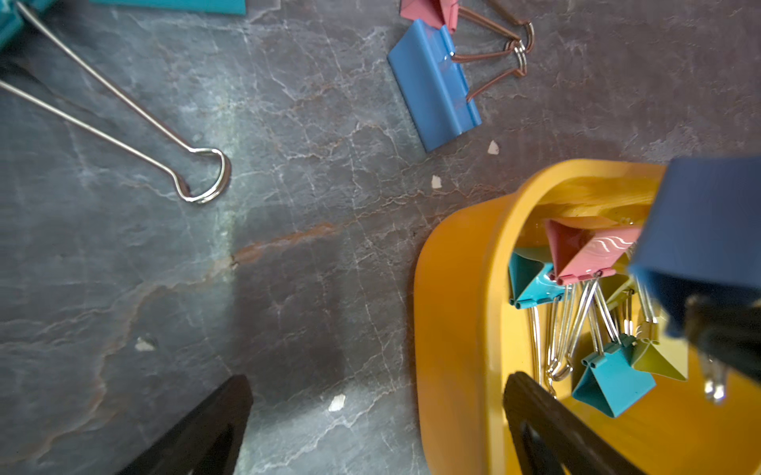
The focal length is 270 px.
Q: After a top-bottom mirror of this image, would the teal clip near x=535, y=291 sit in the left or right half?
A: right
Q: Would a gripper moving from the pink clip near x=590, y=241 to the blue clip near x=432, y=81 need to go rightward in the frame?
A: no
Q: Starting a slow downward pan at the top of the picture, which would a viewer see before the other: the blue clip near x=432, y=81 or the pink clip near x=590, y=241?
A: the blue clip
